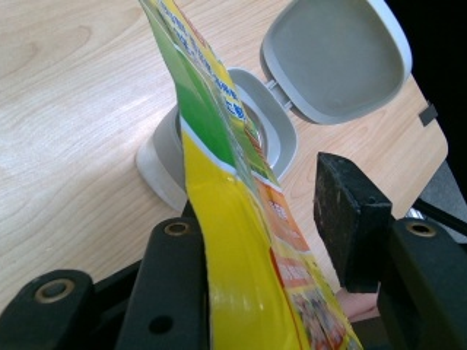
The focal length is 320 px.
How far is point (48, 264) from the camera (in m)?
0.216
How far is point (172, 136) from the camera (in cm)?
17.1
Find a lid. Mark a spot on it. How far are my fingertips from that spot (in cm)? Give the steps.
Where the fingertips would meet: at (274, 180), depth ≈ 11.2 cm
Lid: at (337, 57), depth ≈ 17.4 cm
Ahead = object depth − fingertip depth = 17.4 − 11.2 = 6.2 cm
Right of the fingertips ≈ 4.1 cm
Down from the fingertips ≈ -6.7 cm
Distance = √(ahead² + right² + down²) = √(6.2² + 4.1² + (-6.7)²) = 10.0 cm
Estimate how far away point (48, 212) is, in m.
0.221
